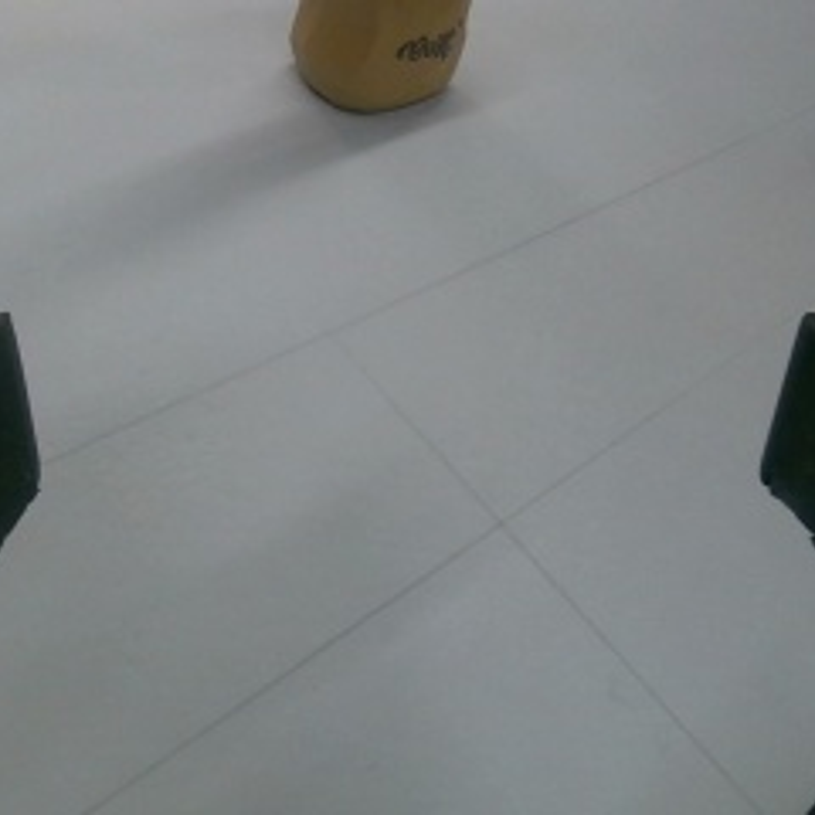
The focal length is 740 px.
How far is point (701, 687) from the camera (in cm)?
20.7
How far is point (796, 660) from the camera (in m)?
0.22
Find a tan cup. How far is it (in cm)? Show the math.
Pixel: (382, 52)
Edge pixels: (293, 56), (460, 56)
Size in the image = 460 - 293 = 167 px
Actual size ≈ 8.1 cm
Depth = focal length · actual size / size in the image = 740 · 8.1 / 167 = 35.9 cm
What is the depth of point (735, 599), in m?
0.23
